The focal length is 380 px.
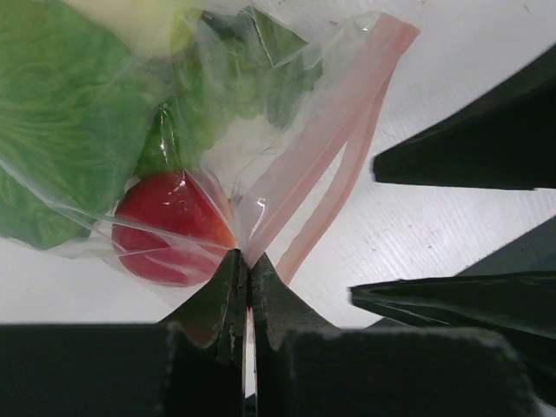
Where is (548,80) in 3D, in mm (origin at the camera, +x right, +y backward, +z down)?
(91, -127, -43)

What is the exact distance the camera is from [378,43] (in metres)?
0.261

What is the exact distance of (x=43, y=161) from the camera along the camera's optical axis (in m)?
0.248

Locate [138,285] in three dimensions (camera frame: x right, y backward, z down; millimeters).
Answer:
(-121, -306, 67)

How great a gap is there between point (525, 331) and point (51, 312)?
1.110ft

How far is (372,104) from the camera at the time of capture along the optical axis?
276 mm

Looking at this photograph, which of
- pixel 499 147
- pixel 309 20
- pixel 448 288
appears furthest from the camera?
pixel 309 20

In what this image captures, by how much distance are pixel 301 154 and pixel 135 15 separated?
146mm

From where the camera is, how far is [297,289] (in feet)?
1.081

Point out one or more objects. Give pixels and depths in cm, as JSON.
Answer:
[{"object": "red apple", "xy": [172, 228], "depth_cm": 25.6}]

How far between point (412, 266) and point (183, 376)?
0.323 m

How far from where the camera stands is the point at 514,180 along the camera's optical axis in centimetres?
16.3

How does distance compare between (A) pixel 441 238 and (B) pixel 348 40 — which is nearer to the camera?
(B) pixel 348 40

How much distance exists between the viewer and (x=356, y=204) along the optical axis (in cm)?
30.4

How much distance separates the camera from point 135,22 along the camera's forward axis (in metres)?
0.231

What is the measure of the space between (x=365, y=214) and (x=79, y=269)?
0.240 meters

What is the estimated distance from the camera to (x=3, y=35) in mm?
221

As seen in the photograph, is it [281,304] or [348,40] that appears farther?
[348,40]
